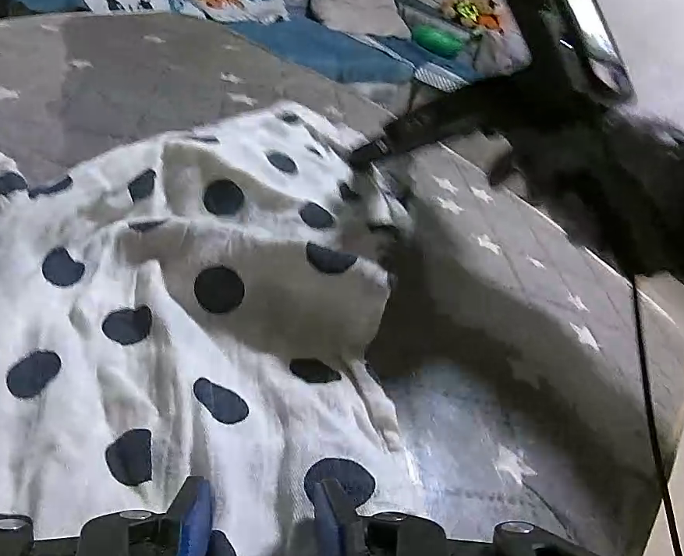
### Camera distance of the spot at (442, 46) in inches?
112.6

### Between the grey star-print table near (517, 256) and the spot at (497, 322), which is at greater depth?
grey star-print table near (517, 256)

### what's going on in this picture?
a white cloth with black polka dots lies rumpled on a grey star-print surface, with a dark gripper-like device reaching toward its edge from the right.

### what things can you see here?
a polka dot cloth, a grey star-print surface, a dark device with a cable, gripper fingers at the bottom edge, and some blue fabric and colorful items in the background.

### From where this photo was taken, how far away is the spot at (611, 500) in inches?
9.8

